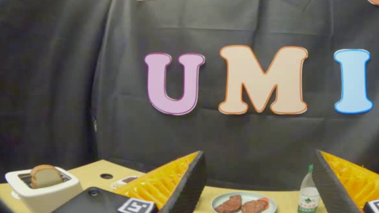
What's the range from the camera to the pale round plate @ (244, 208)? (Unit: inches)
23.8 inches.

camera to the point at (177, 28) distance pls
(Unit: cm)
98.5 centimetres.

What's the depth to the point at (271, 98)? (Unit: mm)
818 millimetres.

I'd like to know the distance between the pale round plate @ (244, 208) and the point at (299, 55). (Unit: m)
0.697 metres.

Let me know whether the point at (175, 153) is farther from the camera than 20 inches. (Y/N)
Y.

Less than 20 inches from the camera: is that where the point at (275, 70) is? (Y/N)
N.

